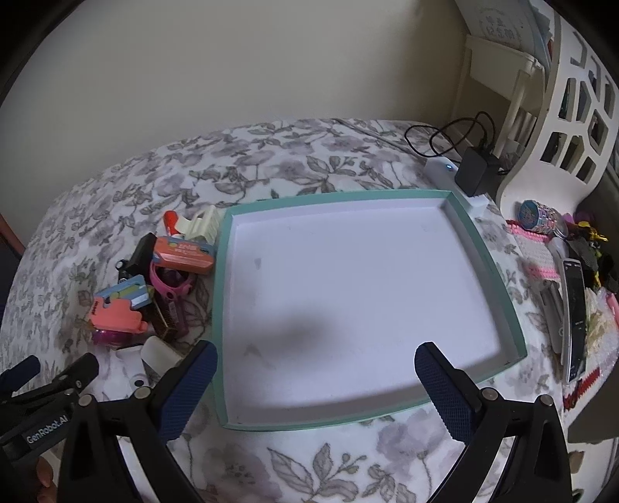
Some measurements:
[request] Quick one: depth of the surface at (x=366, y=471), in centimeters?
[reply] 14.5 centimeters
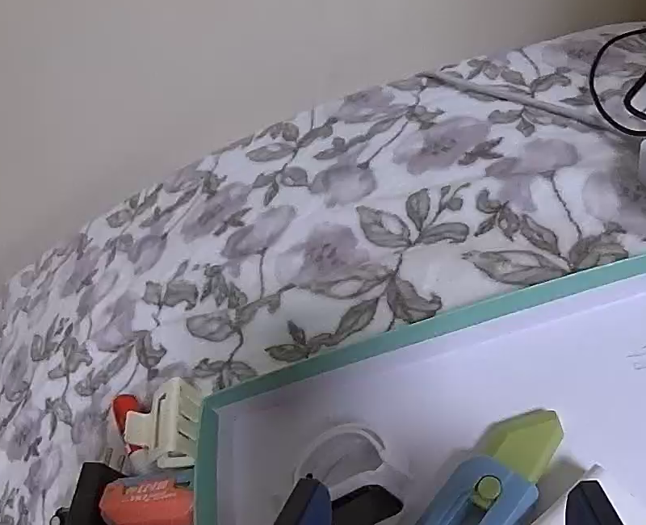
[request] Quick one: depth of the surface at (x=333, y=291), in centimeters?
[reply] 30.8 centimeters
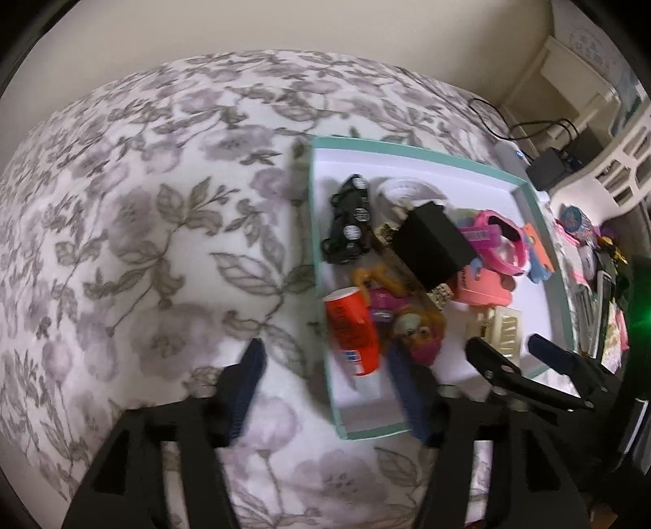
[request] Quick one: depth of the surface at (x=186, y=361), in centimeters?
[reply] 15.1 centimeters
